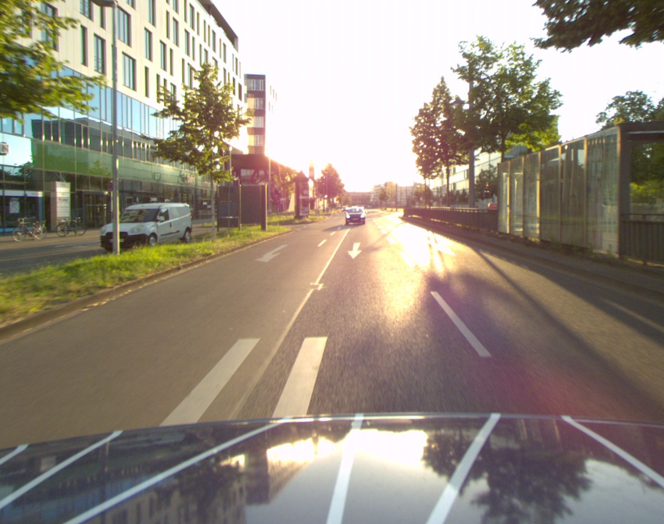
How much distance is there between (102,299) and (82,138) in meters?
25.6

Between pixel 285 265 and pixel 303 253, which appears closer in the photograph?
pixel 285 265

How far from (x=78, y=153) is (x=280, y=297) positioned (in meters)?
26.6

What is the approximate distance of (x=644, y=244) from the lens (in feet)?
22.3

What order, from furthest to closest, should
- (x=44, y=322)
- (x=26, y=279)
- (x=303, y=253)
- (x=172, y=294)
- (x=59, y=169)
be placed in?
(x=59, y=169)
(x=303, y=253)
(x=26, y=279)
(x=172, y=294)
(x=44, y=322)

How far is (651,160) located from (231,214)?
45.9 metres

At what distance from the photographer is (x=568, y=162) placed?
30.7 ft

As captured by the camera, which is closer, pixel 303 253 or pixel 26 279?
pixel 26 279

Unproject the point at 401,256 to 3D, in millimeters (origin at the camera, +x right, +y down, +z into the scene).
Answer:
(2249, -181, 12597)

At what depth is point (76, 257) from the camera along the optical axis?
50.5ft

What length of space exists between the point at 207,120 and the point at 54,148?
625 inches

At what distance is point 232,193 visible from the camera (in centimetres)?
2177

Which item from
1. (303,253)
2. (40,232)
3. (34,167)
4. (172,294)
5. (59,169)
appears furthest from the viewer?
(59,169)

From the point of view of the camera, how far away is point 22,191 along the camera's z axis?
77.6 ft

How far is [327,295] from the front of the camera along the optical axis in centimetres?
780

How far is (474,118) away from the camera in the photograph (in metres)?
14.6

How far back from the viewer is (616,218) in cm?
737

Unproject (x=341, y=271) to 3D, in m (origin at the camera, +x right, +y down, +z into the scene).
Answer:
(0.28, 0.22, 10.32)

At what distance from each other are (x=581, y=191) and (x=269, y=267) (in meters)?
8.26

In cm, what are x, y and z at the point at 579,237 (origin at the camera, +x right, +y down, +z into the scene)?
(588, -59, 912)

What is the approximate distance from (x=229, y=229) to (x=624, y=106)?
146 ft

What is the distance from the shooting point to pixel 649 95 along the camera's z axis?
1843 inches

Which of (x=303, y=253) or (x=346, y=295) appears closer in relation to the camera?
(x=346, y=295)
